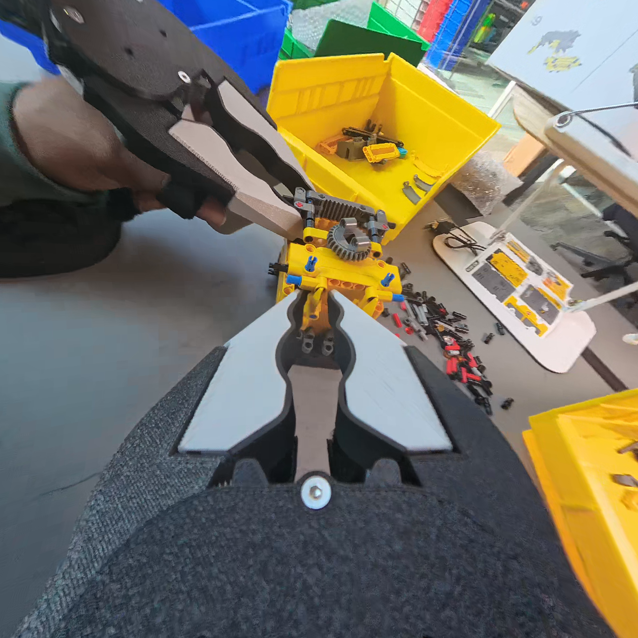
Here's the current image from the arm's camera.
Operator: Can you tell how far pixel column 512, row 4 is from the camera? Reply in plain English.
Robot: In camera coordinates, pixel column 512, row 4 has a depth of 3449 mm.
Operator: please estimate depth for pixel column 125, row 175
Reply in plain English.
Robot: The distance between the lens and pixel column 125, row 175 is 165 mm.
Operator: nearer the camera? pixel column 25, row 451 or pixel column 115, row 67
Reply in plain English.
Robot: Measured from the camera, the closer of pixel column 25, row 451 and pixel column 115, row 67 is pixel column 115, row 67.
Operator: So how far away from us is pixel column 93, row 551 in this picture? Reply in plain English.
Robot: Pixel column 93, row 551 has a depth from the camera of 47 mm.
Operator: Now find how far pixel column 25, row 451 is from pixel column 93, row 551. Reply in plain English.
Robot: The straight-line distance between pixel column 93, row 551 and pixel column 25, row 451 is 170 mm.
